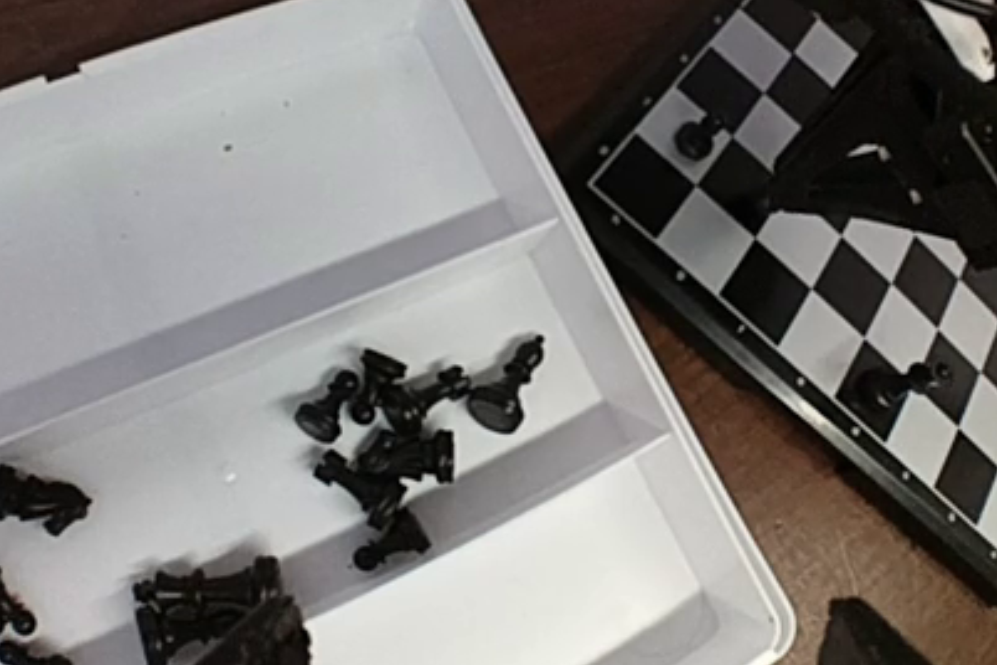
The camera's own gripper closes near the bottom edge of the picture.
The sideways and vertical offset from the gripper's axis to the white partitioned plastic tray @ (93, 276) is 15.7 cm left and 3.3 cm down.
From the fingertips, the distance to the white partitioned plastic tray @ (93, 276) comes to 22.3 cm.
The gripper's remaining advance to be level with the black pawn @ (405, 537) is 12.0 cm.
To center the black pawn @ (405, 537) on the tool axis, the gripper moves 5.0 cm left and 10.5 cm down.
